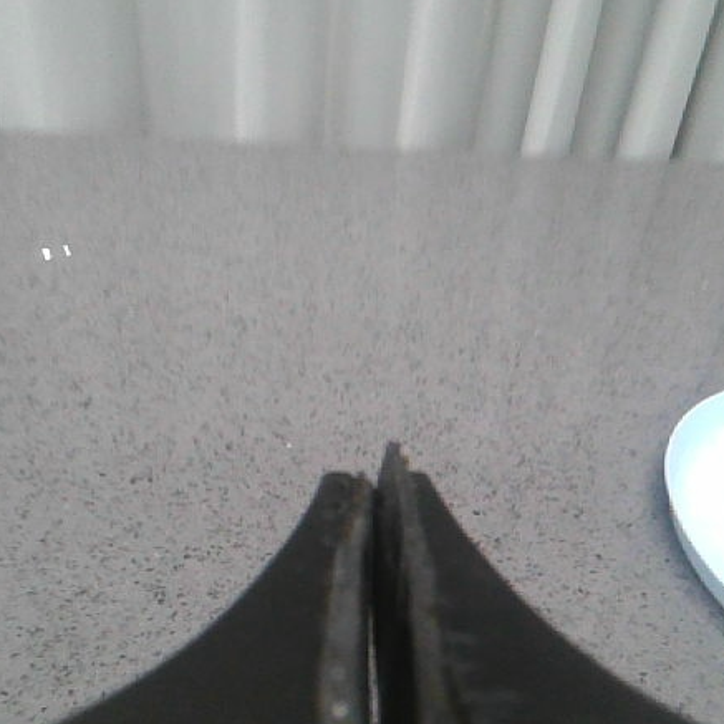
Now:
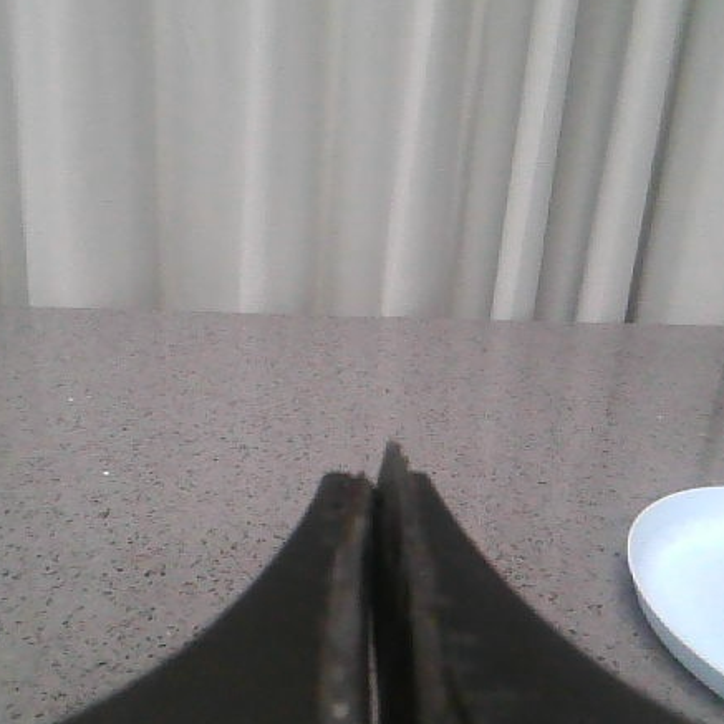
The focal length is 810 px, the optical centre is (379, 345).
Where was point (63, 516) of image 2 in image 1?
[39, 405]
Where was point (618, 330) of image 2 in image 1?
[663, 171]
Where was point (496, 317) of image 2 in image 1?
[527, 150]
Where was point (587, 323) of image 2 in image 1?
[629, 161]
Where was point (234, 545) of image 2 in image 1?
[229, 445]
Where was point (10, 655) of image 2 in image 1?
out of view
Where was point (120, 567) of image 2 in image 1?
[102, 471]
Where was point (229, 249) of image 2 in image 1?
[222, 66]
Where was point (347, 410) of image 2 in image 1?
[356, 272]
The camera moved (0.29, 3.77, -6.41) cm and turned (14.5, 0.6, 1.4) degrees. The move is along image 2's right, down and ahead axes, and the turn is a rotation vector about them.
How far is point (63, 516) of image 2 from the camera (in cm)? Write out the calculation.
In image 1: (39, 405)
Lens distortion: small
Without the rotation = (39, 405) rotated by (-14.5, -0.6, -1.4) degrees = (14, 630)
Disparity in y = 630 − 516 = 114 px
Pixels from centre = 630 − 345 = 285 px
Depth = (focal length × move down − pixels from centre × move ahead) / disparity = (810 × 3.77 − 285 × (-6.41)) / 114 = (3053.7 − (-1826.85)) / 114 = 4880.55 / 114 = 42.8 cm
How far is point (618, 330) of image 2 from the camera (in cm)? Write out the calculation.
In image 1: (663, 171)
Lens distortion: small
Without the rotation = (663, 171) rotated by (-14.5, -0.6, -1.4) degrees = (645, 372)
Disparity in y = 372 − 330 = 42 px
Pixels from centre = 372 − 345 = 27 px
Depth = (focal length × move down − pixels from centre × move ahead) / disparity = (810 × 3.77 − 27 × (-6.41)) / 42 = (3053.7 − (-173.07)) / 42 = 3226.77 / 42 = 76.8 cm
